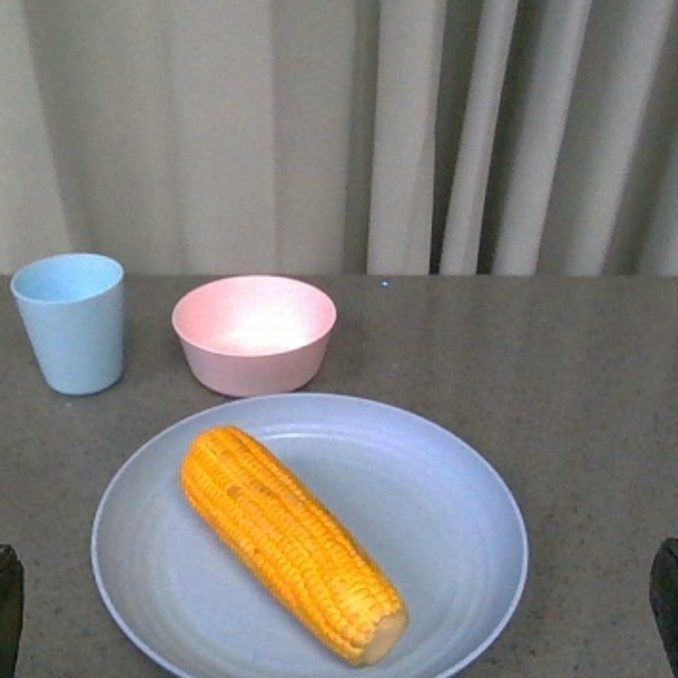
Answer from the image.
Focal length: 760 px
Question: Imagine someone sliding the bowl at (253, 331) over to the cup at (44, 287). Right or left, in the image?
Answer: left

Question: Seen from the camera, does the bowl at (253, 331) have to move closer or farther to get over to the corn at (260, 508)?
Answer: closer

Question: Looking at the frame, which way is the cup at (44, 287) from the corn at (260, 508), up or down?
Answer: up

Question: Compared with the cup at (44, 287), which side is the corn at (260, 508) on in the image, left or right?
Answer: right

